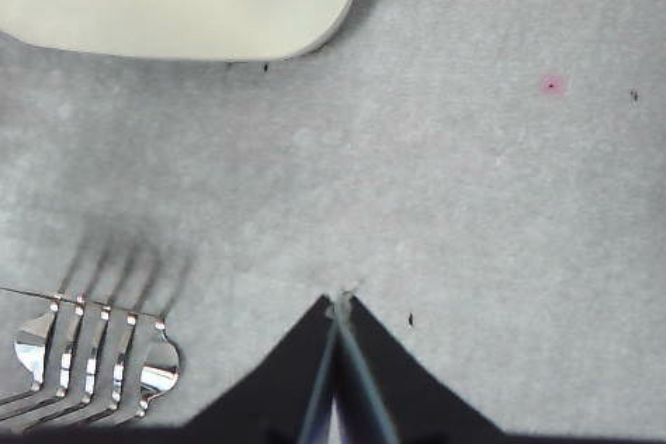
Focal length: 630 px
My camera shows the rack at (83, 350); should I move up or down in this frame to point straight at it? Down
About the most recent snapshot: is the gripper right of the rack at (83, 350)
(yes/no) Yes
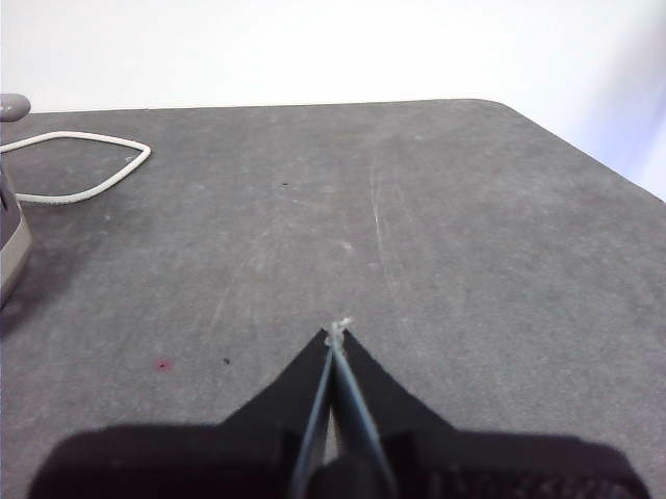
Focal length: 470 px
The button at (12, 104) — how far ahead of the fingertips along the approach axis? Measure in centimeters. 17.1cm
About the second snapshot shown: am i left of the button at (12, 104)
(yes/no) No
